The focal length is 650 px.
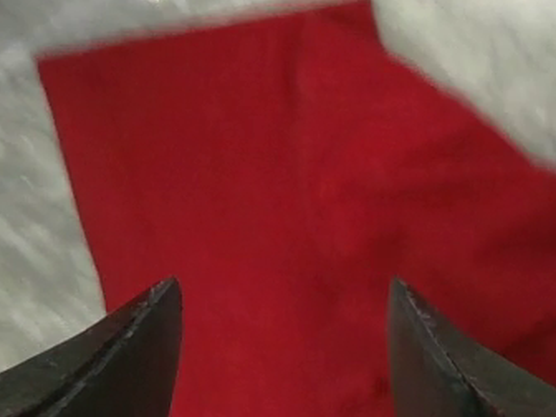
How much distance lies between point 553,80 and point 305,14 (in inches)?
3.21

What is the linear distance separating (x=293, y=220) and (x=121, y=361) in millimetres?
132

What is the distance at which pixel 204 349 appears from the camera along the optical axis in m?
0.255

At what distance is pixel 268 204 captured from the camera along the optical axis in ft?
0.760

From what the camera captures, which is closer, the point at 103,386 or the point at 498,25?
the point at 103,386

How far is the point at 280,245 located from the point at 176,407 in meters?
0.085

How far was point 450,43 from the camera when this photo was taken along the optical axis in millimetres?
203

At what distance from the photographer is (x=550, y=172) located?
0.615ft

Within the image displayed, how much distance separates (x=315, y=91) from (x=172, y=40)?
6.2cm

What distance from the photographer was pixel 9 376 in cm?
9.3

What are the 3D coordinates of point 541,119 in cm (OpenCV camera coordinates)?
(8.2, -2.8, 19.9)

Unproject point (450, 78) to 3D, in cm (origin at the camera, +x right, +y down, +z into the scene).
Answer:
(5.5, -4.1, 20.5)

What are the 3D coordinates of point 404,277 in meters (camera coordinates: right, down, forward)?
(0.039, 0.021, 0.196)

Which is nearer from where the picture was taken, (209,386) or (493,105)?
(493,105)

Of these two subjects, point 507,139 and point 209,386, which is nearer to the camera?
point 507,139

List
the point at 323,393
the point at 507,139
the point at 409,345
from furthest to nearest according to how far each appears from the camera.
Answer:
the point at 323,393
the point at 507,139
the point at 409,345

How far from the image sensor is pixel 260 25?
0.722 feet

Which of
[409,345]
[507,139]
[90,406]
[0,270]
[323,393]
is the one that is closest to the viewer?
[90,406]

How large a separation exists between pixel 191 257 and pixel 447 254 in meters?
0.101

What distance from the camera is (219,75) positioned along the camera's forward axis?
22.8 centimetres

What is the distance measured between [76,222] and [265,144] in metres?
0.089

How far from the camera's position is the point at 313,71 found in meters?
0.202

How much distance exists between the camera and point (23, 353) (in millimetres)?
289
